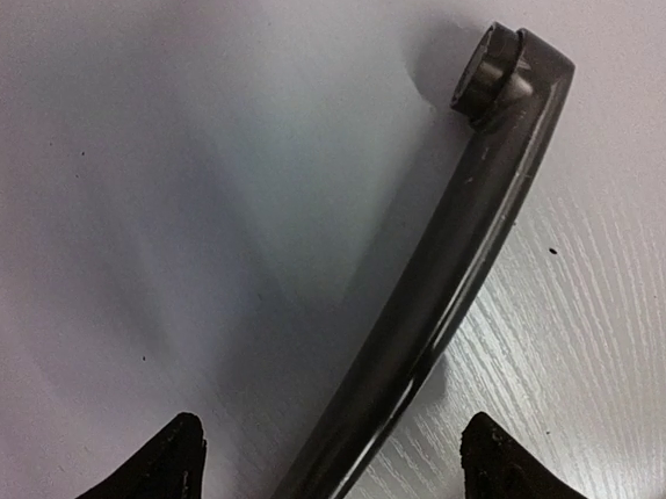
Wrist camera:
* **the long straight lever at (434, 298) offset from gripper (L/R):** Right by 2.1 cm.
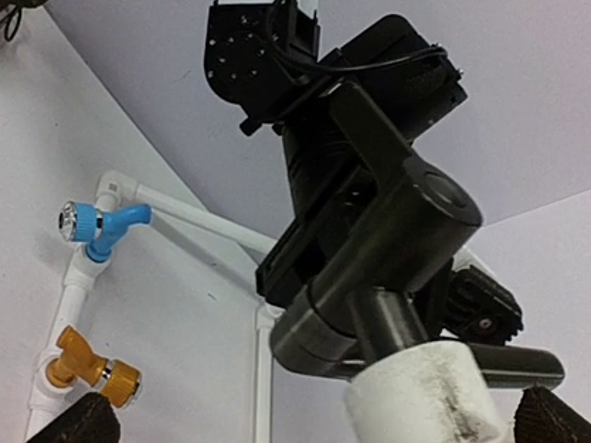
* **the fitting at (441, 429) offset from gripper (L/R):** Right by 2.6 cm.
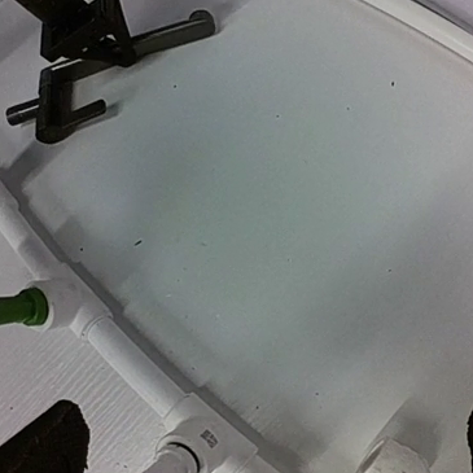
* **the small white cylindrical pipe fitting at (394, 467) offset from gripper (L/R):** Right by 6.9 cm.
